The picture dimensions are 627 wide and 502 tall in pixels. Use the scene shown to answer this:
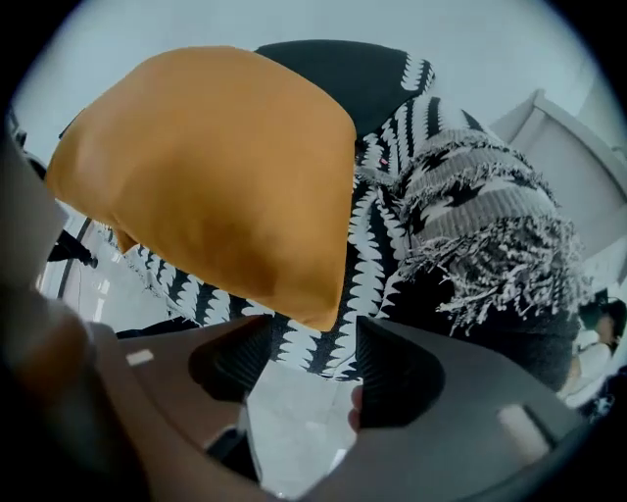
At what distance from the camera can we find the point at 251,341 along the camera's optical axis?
0.06m

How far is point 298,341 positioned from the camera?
18.0cm

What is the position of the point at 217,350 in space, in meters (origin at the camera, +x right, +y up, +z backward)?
(-0.032, -0.035, -0.038)

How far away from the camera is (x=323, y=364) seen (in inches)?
7.06

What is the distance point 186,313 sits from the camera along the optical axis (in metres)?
0.19

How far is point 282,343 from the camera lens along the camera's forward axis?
183mm

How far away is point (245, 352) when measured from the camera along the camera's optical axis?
2.14 inches

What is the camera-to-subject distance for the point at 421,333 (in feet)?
0.15

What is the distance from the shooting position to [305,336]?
17.9 centimetres

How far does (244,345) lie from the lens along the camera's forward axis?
54mm
